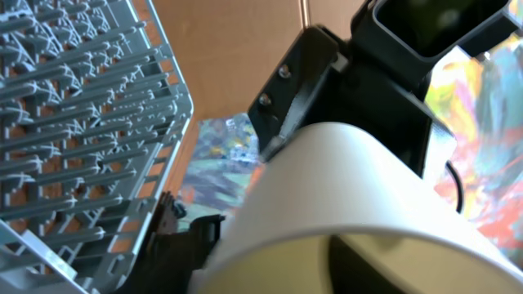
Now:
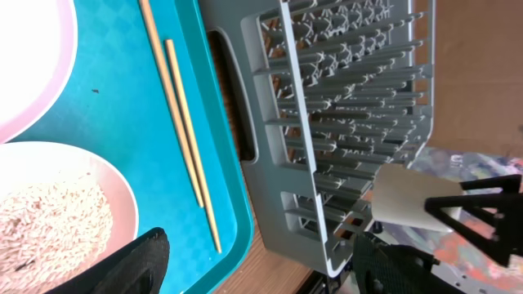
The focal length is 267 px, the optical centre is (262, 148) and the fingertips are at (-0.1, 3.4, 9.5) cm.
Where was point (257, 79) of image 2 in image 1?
out of view
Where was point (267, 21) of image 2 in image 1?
out of view
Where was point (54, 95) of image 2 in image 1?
out of view
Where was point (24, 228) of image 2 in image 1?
out of view
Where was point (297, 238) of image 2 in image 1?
[40, 291]
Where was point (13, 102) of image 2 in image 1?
out of view
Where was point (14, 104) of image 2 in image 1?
out of view
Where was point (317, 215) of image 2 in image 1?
[40, 256]
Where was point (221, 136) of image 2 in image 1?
out of view
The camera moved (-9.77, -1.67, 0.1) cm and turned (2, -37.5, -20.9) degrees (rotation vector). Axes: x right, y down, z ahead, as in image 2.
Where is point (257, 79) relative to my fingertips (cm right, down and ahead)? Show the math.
Same point in image 1: out of view, so can't triangulate
Estimated depth ≈ 26.2 cm
Right of the camera = (x - centre x) · depth / focal length = (257 - 262) · 26.2 / 267 = -0.5 cm
Down from the camera = (y - centre y) · depth / focal length = (79 - 148) · 26.2 / 267 = -6.8 cm
From the fingertips = (right, down, depth) - fingertips = (-0.5, -6.8, 26.2) - (-0.1, 3.4, 9.5) = (-0.4, -10.2, 16.7) cm
If I closed now, would that point be between the fingertips? no
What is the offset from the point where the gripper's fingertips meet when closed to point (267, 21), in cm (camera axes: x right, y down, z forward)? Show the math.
Same point in image 1: out of view, so can't triangulate
Estimated depth ≈ 23.7 cm
Right of the camera = (x - centre x) · depth / focal length = (267 - 262) · 23.7 / 267 = 0.4 cm
Down from the camera = (y - centre y) · depth / focal length = (21 - 148) · 23.7 / 267 = -11.3 cm
From the fingertips = (right, down, depth) - fingertips = (0.4, -11.3, 23.7) - (-0.1, 3.4, 9.5) = (0.5, -14.7, 14.2) cm
If I closed now, would that point be between the fingertips? no
